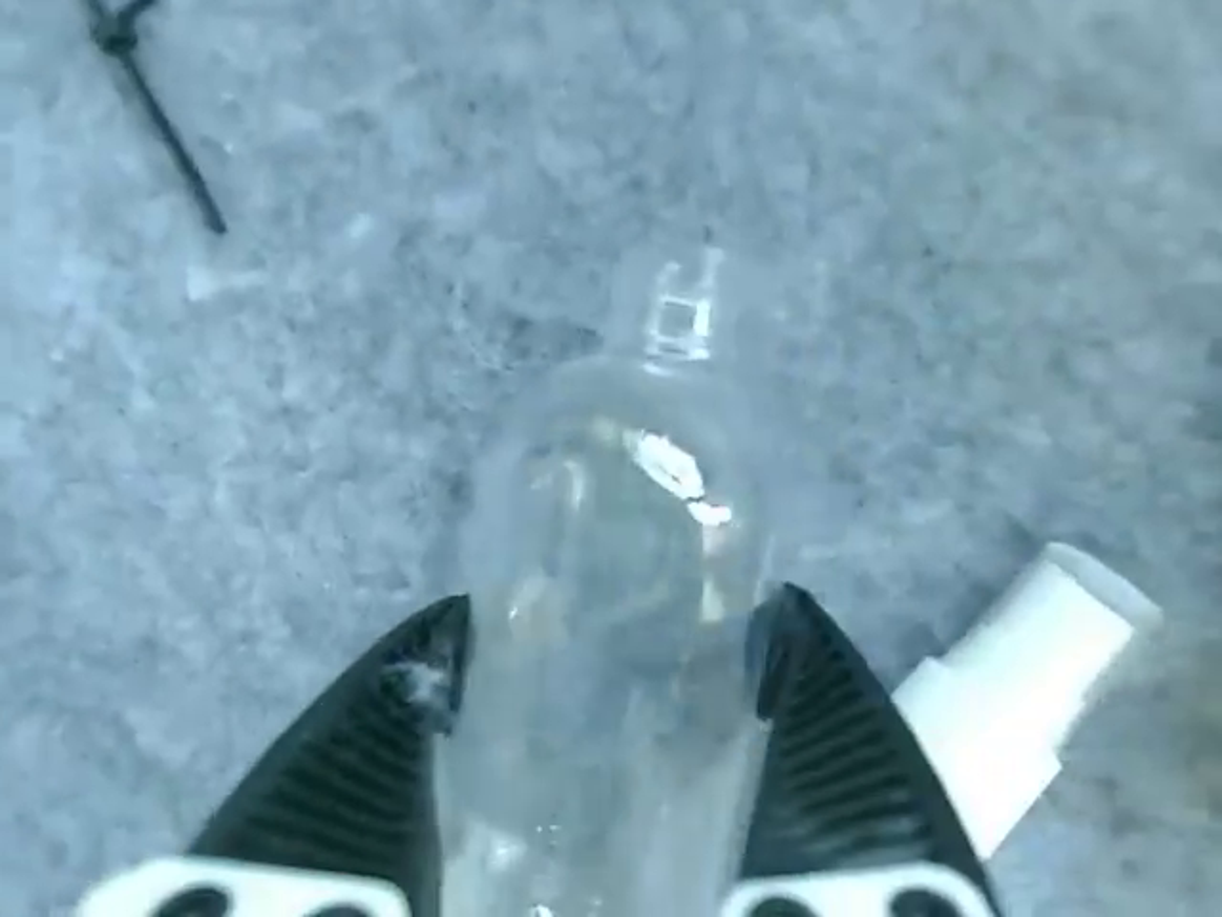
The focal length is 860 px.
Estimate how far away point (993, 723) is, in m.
0.12
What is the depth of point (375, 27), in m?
0.13
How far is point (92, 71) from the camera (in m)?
0.13
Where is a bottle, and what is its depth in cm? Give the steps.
Location: (600, 755)
Edges: (466, 581), (758, 584)
Apparent size = √((758 − 466)² + (584 − 581)²) = 292 px
Real size ≈ 4.4 cm
Depth = focal length × real size / apparent size = 860 × 4.4 / 292 = 13.0 cm
